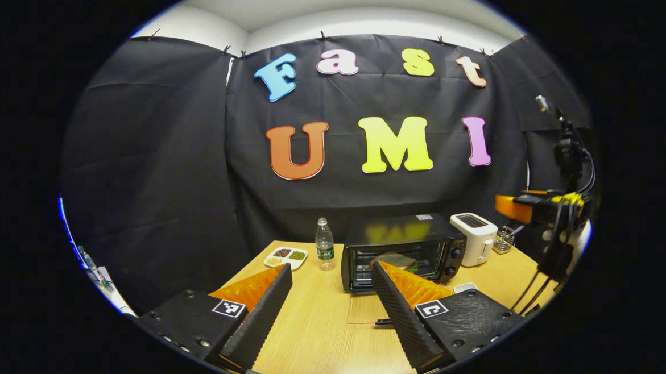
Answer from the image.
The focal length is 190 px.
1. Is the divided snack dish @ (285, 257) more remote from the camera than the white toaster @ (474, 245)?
Yes.
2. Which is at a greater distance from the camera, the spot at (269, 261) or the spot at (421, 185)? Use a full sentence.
Of the spot at (269, 261) and the spot at (421, 185), the more remote from the camera is the spot at (421, 185).
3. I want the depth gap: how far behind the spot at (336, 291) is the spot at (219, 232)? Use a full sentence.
Subtracting the depth of the spot at (336, 291) from that of the spot at (219, 232) gives 294 millimetres.
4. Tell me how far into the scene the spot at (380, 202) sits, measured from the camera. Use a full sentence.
As far as I can tell, the spot at (380, 202) is 764 millimetres from the camera.
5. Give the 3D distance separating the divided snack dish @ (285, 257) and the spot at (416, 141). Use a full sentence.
The segment joining the divided snack dish @ (285, 257) and the spot at (416, 141) has a length of 786 millimetres.
